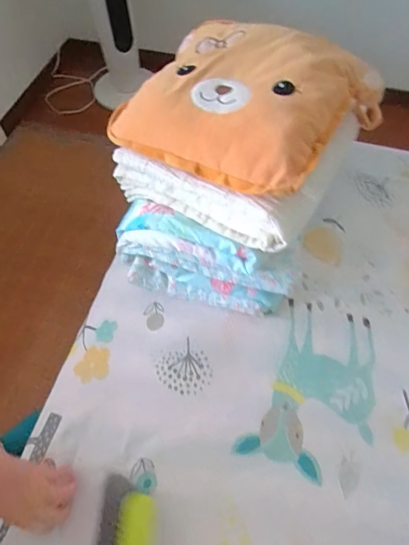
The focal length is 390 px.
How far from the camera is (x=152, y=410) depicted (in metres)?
0.634

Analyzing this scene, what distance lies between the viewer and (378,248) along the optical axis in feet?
2.503

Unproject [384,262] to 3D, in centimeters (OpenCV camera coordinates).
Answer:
(34.9, -2.0, 75.0)

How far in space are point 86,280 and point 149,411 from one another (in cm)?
71.1

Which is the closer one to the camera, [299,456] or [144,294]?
[299,456]

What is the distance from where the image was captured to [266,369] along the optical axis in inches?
25.79

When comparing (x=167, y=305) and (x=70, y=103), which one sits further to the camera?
(x=70, y=103)

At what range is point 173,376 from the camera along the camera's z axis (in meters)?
0.656

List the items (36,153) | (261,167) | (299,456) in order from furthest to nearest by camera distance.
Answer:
(36,153), (299,456), (261,167)

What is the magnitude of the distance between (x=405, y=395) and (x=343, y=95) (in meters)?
0.487

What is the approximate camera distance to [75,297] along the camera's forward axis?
4.003ft

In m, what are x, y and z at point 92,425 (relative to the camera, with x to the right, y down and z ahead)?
(-0.180, 0.246, 0.622)

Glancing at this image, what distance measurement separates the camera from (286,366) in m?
0.658

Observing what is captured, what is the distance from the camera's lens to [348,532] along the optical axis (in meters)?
0.541

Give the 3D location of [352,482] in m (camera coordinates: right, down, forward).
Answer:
(0.217, 0.309, 0.569)

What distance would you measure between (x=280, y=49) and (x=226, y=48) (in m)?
0.090

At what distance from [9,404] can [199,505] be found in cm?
76.8

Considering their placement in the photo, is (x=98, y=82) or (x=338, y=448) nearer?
(x=338, y=448)

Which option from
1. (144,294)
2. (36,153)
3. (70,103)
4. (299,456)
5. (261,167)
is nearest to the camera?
(261,167)

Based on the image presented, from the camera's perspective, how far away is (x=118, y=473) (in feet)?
1.942

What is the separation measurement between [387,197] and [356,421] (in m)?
0.475

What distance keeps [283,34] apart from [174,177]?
295 mm

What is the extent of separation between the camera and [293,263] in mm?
640
